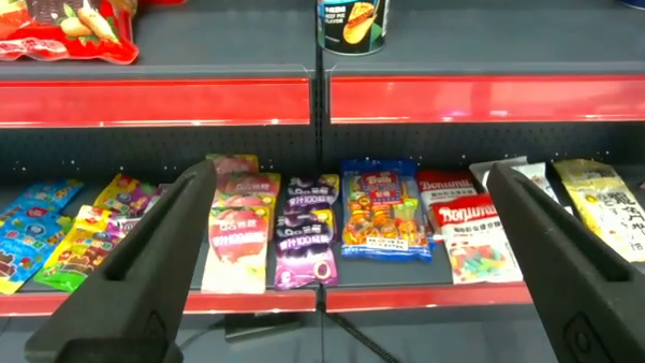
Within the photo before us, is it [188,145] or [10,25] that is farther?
[188,145]

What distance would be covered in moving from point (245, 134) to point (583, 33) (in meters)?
0.58

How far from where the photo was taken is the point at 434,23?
379 mm

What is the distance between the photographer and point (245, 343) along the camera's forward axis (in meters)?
0.89

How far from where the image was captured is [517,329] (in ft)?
3.04

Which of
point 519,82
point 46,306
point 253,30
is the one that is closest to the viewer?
point 519,82

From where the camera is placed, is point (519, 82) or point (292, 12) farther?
point (292, 12)

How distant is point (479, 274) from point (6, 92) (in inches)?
26.73

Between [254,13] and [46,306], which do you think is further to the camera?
[46,306]

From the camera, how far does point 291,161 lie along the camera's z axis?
30.45 inches

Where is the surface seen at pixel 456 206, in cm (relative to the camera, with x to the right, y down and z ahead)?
(26.0, 4.9, 67.0)

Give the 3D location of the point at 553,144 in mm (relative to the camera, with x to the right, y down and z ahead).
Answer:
(520, -83, 774)

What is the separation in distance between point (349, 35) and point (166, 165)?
2.021ft

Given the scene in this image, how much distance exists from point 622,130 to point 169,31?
2.981 feet

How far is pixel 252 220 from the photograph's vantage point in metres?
0.66

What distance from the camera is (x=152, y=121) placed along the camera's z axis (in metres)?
0.32

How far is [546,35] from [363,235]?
404 mm

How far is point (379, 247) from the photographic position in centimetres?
62.1

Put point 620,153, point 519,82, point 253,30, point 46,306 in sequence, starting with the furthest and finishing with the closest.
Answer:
1. point 620,153
2. point 46,306
3. point 253,30
4. point 519,82

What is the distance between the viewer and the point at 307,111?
314 millimetres

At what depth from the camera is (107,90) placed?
0.31 m

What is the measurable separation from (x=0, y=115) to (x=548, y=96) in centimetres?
49.7

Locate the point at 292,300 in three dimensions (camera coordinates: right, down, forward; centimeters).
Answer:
(-5.1, 20.5, 59.8)
